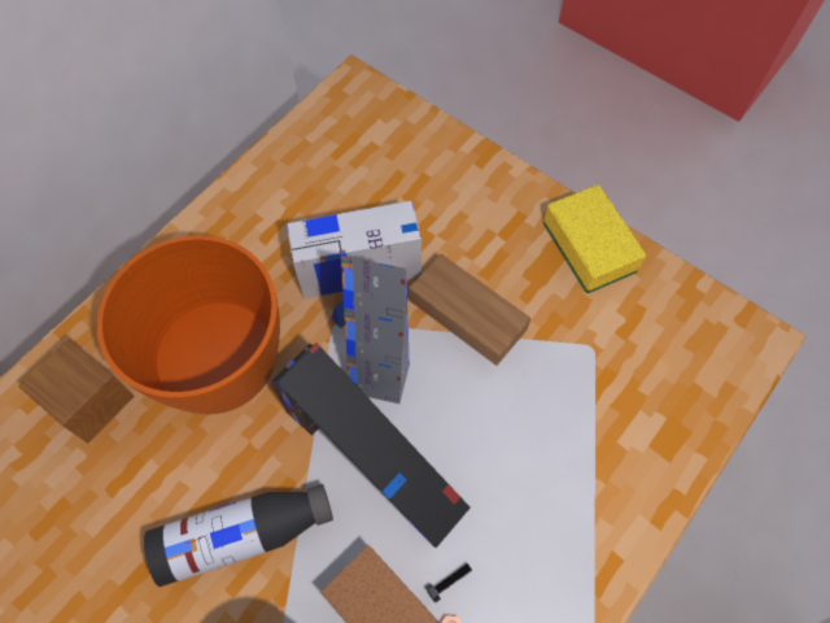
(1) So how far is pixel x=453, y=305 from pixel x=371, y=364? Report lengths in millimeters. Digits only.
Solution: 99
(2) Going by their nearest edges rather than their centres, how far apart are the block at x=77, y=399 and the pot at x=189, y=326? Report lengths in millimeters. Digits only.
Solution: 10
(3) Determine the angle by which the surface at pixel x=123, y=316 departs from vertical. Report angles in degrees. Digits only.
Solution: 8
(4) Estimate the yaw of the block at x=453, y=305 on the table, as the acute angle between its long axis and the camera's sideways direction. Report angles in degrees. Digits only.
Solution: 40
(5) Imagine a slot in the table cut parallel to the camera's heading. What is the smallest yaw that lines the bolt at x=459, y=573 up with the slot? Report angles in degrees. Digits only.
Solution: 57
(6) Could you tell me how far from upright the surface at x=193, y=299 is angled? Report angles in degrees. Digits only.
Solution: 14
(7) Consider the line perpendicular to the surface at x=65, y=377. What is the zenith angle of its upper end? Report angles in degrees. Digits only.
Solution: 0
